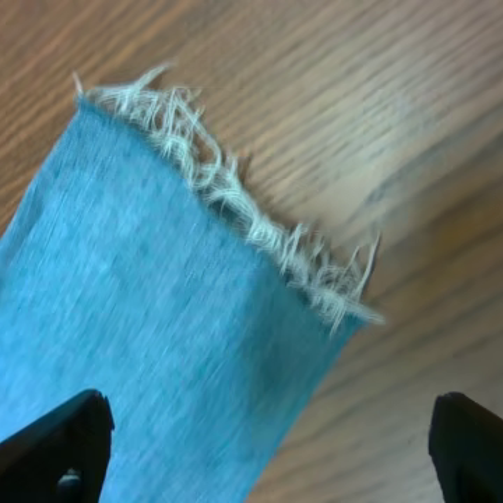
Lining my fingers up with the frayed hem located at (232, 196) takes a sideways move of 0.015 m left.
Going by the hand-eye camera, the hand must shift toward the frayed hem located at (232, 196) up.
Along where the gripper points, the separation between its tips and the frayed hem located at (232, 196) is 0.093 m.
